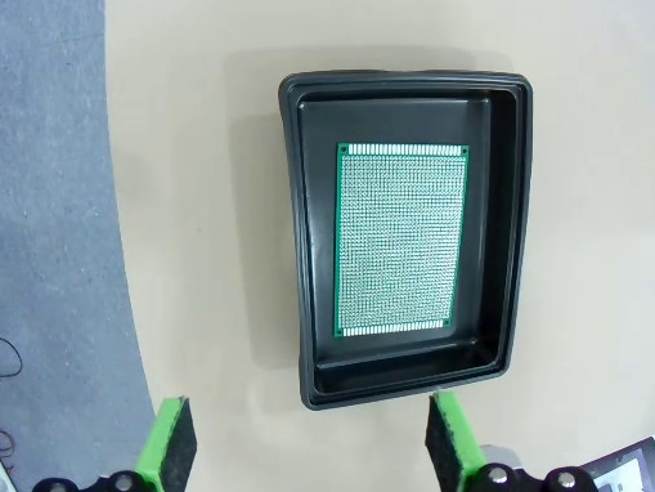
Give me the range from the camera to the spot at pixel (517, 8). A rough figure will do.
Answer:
24 centimeters
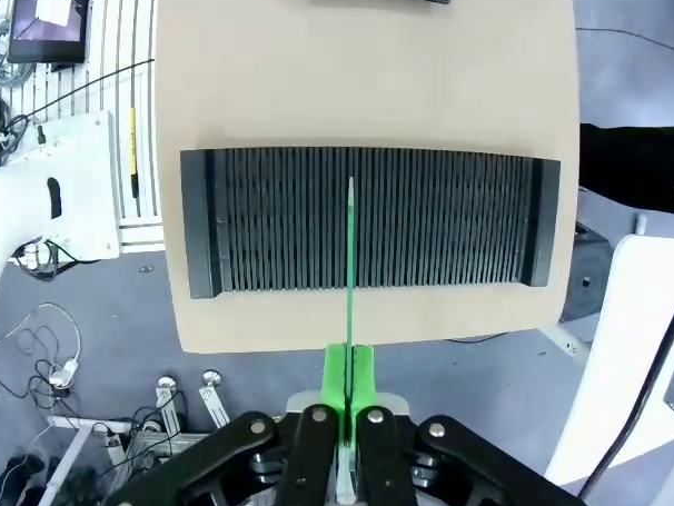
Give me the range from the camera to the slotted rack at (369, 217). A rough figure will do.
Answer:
49 centimeters
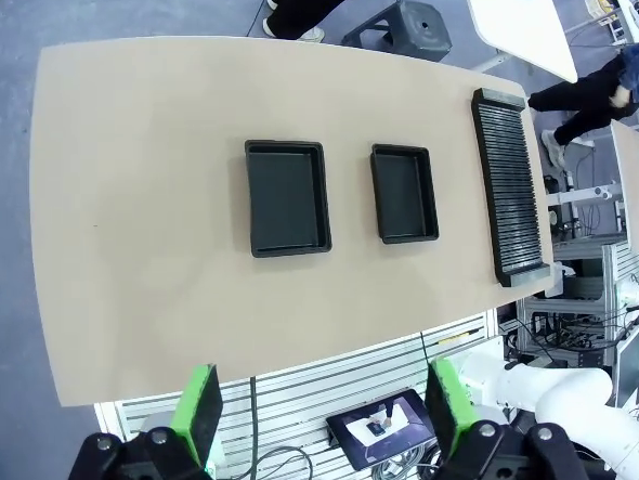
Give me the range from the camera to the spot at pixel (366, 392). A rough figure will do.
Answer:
86 centimeters
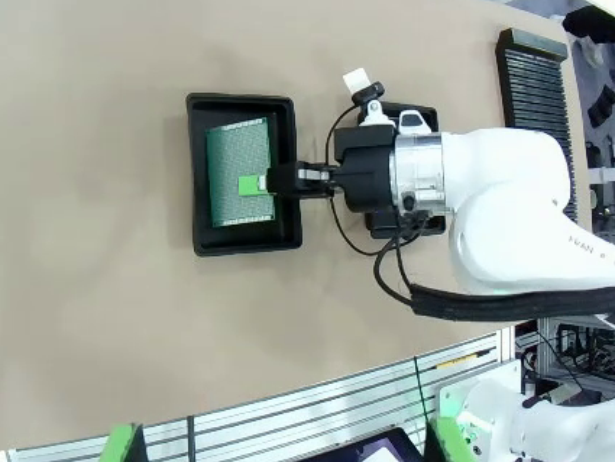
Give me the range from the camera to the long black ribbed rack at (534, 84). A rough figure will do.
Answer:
89 centimeters
